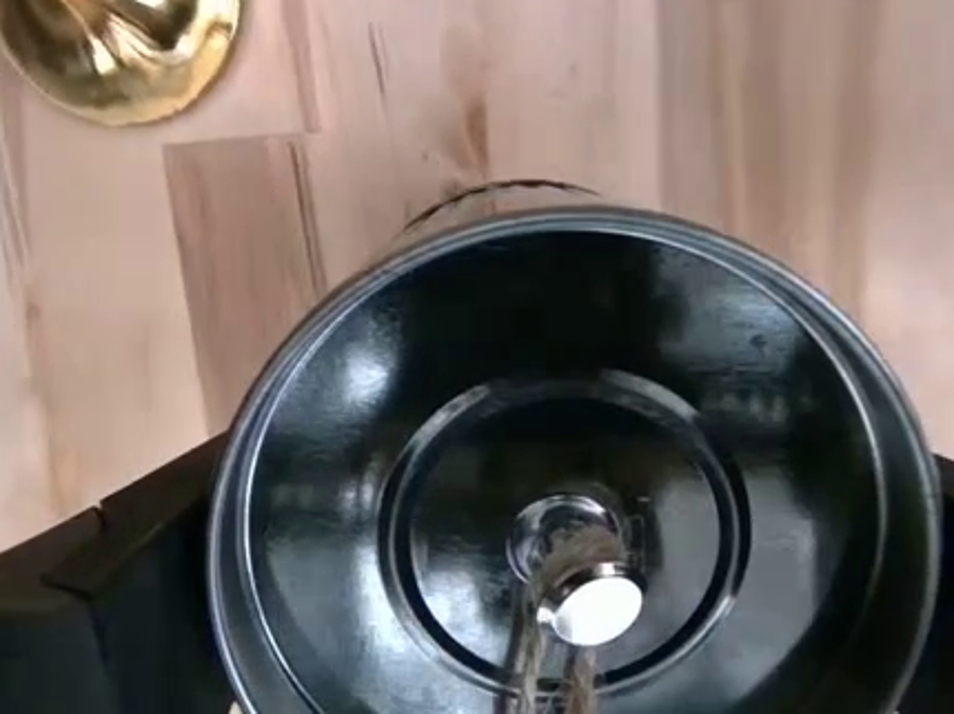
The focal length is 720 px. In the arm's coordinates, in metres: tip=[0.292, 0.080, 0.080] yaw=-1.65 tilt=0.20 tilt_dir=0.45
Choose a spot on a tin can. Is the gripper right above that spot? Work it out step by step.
Tin can: at (569, 495)
Where the gripper would land: (558, 438)
Gap right in the picture ≈ 0.002 m
Gap up in the picture ≈ 0.003 m
Picture right, in the arm's axes = (cos(yaw), sin(yaw)) = (cos(-1.65), sin(-1.65)) = (-0.079, -0.997)
Picture up, in the arm's axes = (-sin(yaw), cos(yaw)) = (0.997, -0.079)
Move = gap right * picture right + gap up * picture up = 0.002 * (-0.079, -0.997) + 0.003 * (0.997, -0.079) = (0.003, -0.002) m
New position = tip + move = (0.292, 0.080) + (0.003, -0.002) = (0.295, 0.078) m
Distance to move = sqrt(0.003^2 + (-0.002)^2) = 0.004 m
Lined up (within 0.02 m)? 0.004 < 0.02, so yes
